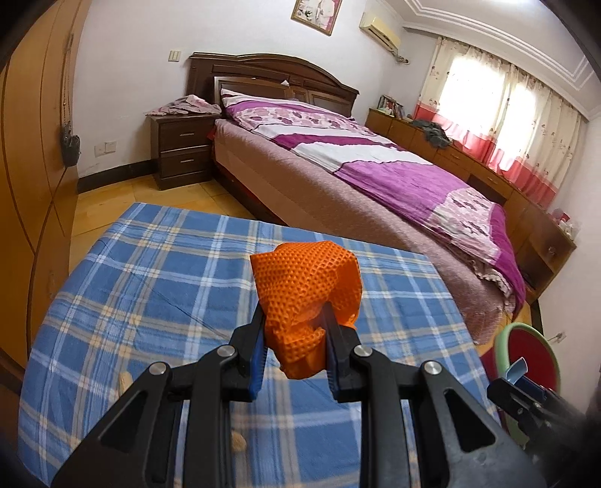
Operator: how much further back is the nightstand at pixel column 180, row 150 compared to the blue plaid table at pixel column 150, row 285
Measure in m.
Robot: 1.076 m
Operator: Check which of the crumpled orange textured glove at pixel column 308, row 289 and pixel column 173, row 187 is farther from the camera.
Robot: pixel column 173, row 187
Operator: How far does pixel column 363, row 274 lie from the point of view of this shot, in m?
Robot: 0.328 m
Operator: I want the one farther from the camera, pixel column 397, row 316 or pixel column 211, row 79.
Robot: pixel column 211, row 79
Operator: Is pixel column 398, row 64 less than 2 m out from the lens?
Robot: no
